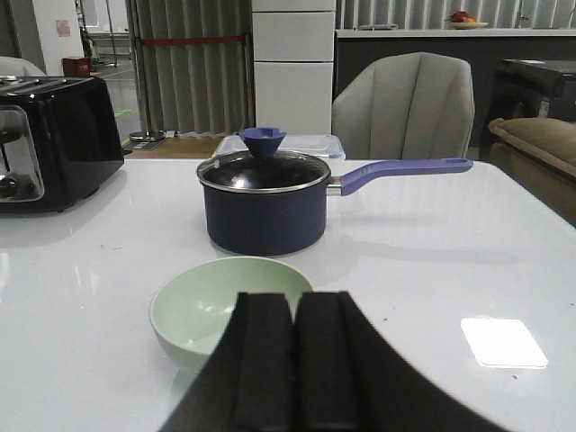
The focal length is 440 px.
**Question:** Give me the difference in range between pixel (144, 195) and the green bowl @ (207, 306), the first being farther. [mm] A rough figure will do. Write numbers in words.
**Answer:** Two hundred ninety-nine millimetres

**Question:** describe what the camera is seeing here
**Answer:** A white table with a pale green bowl, a dark blue lidded pot with a long handle and a black toaster-like appliance, with a chair, cushion and counter behind and the dark gripper at the bottom.

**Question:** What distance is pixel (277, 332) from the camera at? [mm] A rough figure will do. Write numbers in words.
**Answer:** Ninety-five millimetres

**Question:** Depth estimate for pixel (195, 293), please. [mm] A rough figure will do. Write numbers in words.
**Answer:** Four hundred twenty-five millimetres

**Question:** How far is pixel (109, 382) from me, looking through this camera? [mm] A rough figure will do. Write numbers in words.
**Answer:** Three hundred fifty-eight millimetres

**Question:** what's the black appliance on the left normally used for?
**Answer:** It looks like a toaster, which is used for browning slices of bread.

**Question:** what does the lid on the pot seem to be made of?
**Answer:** Clear glass with a metal rim

